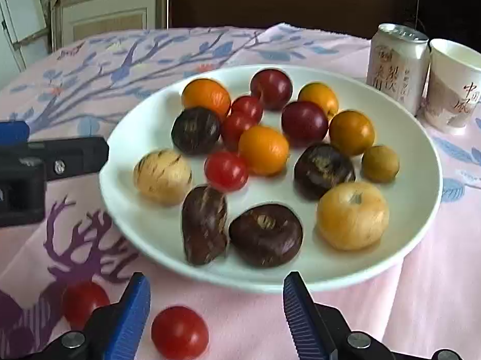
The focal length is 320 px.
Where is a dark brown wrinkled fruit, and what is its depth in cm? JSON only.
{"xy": [265, 235], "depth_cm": 16.8}
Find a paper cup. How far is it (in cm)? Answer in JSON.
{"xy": [460, 71], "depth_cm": 20.6}
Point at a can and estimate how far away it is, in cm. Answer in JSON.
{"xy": [400, 55], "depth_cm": 23.6}
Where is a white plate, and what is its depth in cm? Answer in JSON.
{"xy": [151, 226], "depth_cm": 20.3}
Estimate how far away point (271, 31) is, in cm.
46.6
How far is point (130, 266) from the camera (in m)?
0.197
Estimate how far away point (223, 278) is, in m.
0.145
